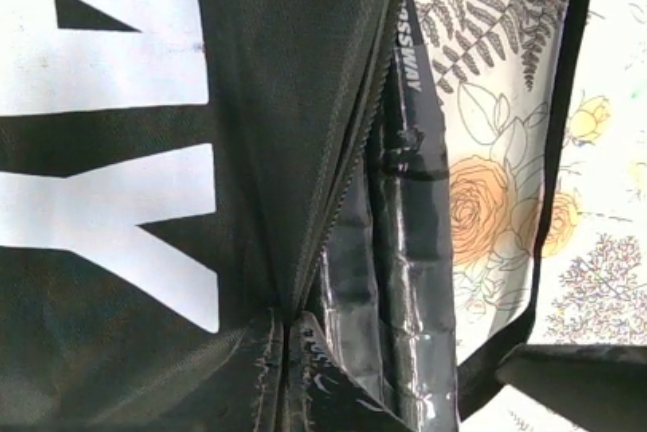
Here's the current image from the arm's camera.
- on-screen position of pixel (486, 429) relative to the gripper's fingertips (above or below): below
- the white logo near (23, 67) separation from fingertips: 82 mm
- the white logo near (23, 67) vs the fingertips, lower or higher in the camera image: higher
